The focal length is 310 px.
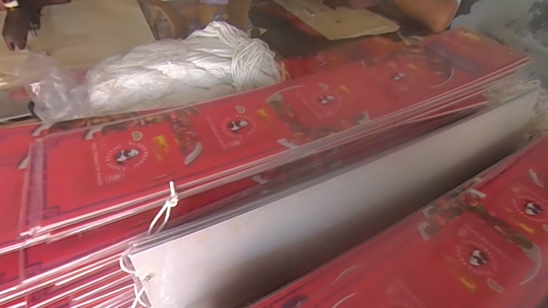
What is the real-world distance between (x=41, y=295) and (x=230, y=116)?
0.226 m

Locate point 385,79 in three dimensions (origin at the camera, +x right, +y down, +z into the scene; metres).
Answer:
(0.139, -0.092, 0.385)

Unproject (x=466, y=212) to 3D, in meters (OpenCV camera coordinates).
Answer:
(0.203, 0.061, 0.325)

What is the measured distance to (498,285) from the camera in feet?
0.876

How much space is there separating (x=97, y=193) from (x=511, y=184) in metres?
0.424

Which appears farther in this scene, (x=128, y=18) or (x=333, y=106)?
(x=128, y=18)

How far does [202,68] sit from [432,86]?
283mm

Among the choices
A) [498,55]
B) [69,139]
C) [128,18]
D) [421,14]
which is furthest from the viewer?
[421,14]

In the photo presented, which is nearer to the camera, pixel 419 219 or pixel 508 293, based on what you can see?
pixel 508 293

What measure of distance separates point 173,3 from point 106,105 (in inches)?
14.36

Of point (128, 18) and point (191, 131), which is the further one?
point (128, 18)

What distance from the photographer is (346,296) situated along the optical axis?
10.02 inches

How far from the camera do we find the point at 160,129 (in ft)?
1.004

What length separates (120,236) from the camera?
0.850 feet

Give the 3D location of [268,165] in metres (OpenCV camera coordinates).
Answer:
(-0.006, 0.011, 0.289)

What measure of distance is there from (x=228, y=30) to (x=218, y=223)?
11.49 inches

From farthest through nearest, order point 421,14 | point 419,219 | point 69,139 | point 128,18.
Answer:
point 421,14 → point 128,18 → point 419,219 → point 69,139

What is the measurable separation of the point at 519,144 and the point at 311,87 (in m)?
0.392

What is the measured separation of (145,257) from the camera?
24.7 centimetres

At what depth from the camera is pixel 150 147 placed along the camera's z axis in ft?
0.940

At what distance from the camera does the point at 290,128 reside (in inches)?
12.42

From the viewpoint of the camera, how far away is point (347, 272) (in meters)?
0.274

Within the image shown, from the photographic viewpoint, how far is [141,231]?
263mm
